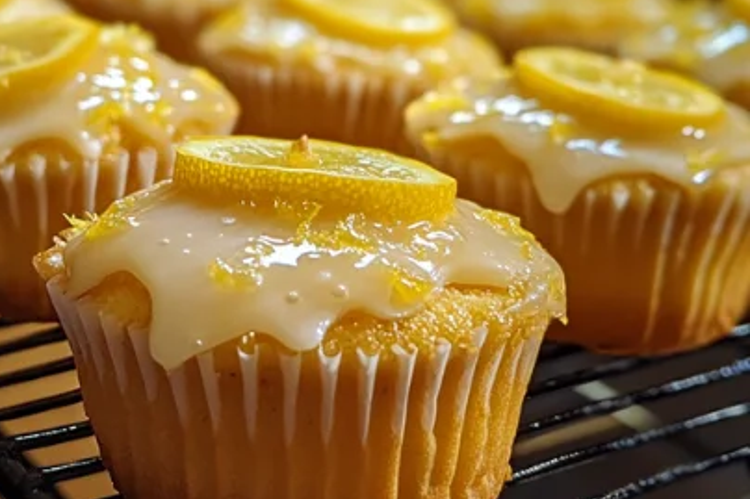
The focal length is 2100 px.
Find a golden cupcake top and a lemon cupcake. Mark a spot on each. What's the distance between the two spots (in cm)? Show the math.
Golden cupcake top: pixel (299, 247), depth ≈ 28.0 cm
Lemon cupcake: pixel (307, 349), depth ≈ 27.4 cm
Gap across the image ≈ 1.3 cm
Depth gap = 28.0 - 27.4 = 0.6 cm
Distance = √(gap across the image² + depth gap²) = √(1.3² + 0.6²) = 1.4 cm
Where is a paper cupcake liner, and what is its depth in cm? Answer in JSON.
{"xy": [303, 440], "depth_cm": 28.4}
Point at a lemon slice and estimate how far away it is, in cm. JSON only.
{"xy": [314, 177], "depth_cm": 28.4}
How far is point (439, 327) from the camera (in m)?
0.283
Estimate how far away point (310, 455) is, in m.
0.285
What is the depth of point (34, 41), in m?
0.356
